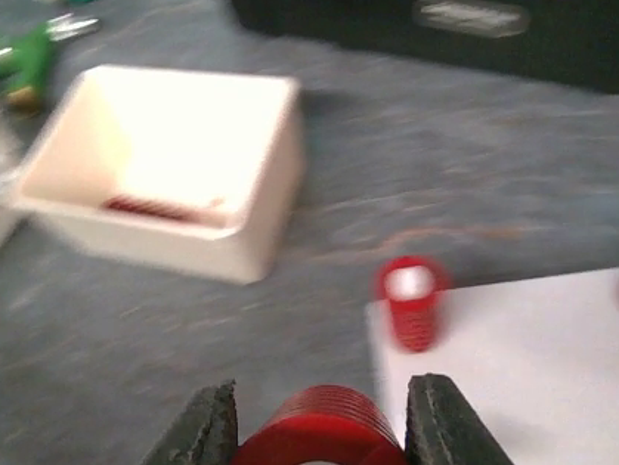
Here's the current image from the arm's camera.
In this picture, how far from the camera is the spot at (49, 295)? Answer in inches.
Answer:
It's roughly 14.3 inches from the lens.
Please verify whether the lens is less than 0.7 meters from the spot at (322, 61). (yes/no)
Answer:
Yes.
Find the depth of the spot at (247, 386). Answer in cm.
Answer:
It's 31.2 centimeters away.
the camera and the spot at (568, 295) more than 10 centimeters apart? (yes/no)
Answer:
Yes.
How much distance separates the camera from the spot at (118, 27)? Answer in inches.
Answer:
Its depth is about 19.8 inches.
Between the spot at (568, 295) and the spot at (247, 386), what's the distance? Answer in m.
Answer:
Roughly 0.174 meters in a straight line.
